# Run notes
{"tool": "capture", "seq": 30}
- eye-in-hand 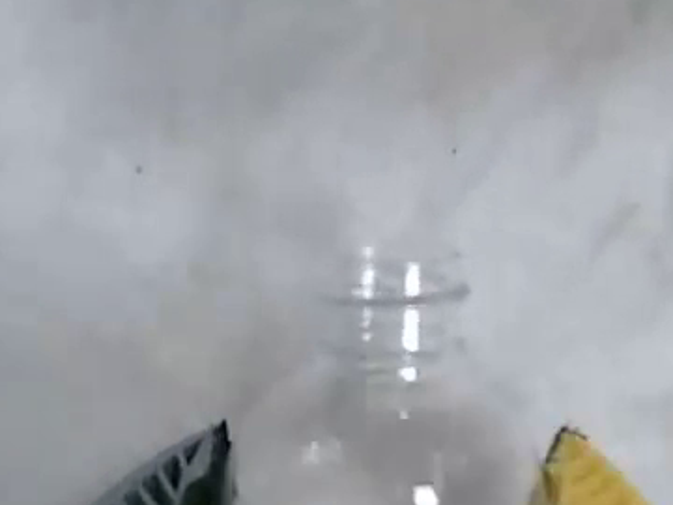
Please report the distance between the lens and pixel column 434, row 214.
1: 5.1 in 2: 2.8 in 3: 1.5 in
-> 1
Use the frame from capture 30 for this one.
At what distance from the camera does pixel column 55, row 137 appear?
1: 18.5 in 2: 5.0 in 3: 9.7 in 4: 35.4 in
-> 2
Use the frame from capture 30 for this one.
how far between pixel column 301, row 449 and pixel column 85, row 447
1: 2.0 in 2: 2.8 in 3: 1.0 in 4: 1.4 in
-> 4
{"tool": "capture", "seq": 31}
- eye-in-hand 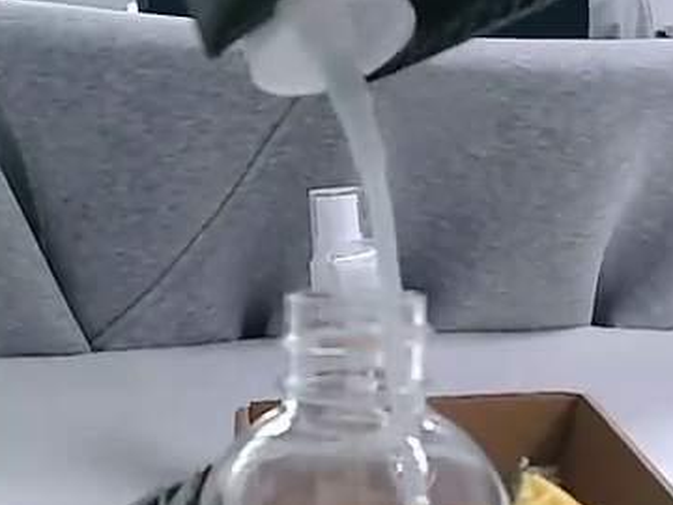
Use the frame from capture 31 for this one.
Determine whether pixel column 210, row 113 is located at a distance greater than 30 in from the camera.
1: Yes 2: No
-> 2
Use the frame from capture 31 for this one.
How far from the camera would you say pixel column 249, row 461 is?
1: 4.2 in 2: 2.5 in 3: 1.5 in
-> 1
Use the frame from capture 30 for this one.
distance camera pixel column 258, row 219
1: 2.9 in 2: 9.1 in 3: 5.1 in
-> 3
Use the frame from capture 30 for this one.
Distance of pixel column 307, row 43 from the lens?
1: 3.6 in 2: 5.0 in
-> 2
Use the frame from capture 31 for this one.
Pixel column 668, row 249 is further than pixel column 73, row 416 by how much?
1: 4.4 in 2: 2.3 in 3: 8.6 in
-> 1
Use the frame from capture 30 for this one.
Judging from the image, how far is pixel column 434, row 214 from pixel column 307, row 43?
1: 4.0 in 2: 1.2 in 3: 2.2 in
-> 2
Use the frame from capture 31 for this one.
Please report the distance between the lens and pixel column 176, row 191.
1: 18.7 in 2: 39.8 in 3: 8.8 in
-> 1
